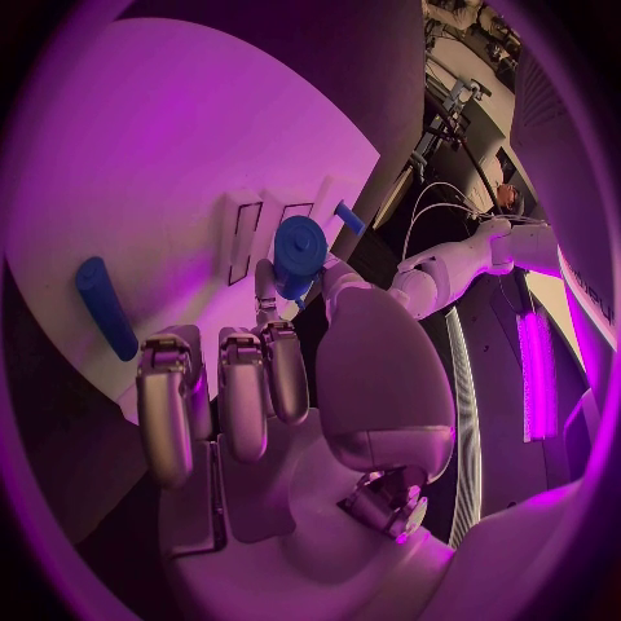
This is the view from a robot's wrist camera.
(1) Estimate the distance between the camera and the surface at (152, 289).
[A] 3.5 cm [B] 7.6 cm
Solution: B
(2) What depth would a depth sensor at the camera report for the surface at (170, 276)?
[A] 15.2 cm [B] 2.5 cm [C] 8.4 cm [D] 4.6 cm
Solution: C
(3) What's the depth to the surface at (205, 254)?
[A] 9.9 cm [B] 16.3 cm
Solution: A
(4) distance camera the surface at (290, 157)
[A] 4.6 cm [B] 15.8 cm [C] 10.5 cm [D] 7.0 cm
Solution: C
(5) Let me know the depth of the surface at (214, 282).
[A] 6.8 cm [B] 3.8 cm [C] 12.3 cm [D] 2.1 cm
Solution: C
